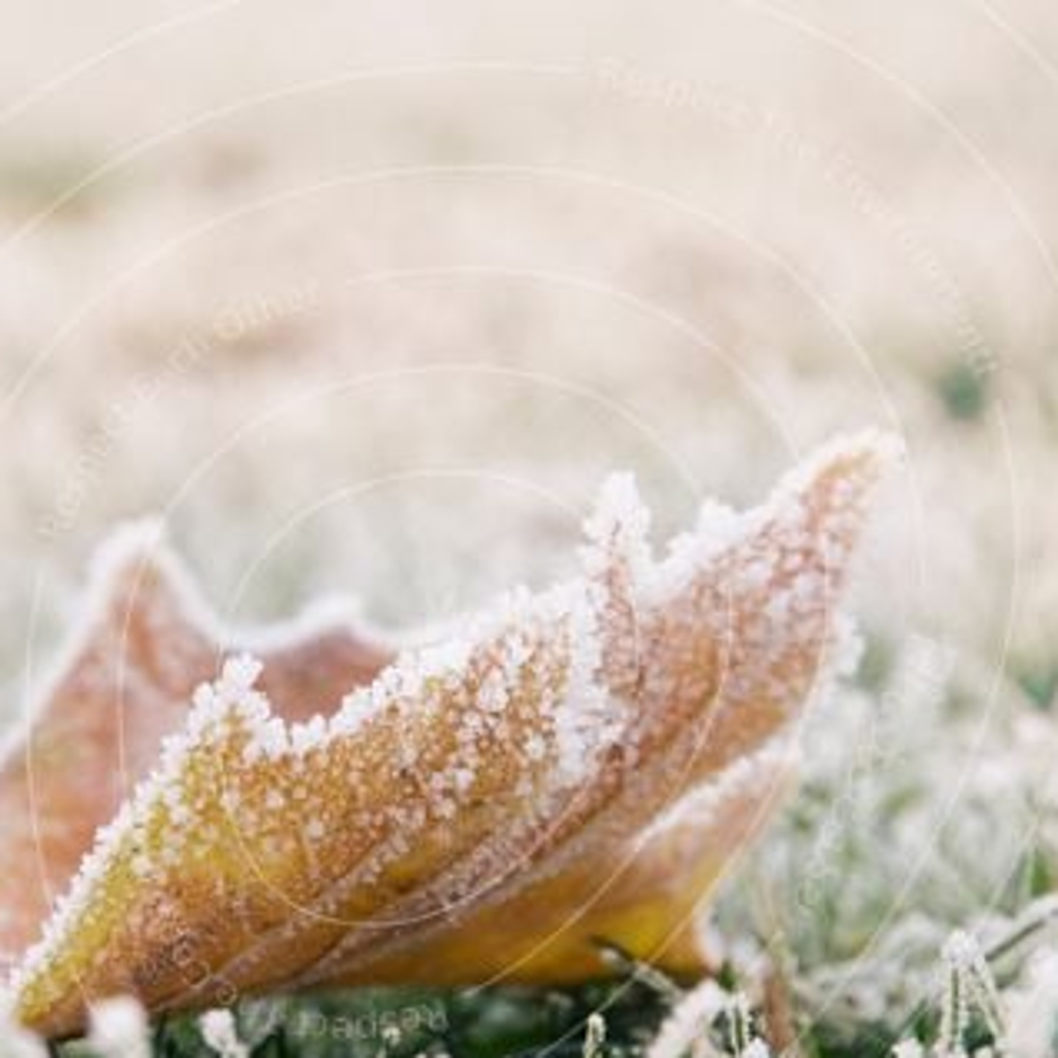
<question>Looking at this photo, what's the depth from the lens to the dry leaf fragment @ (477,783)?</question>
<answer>around 252 millimetres</answer>
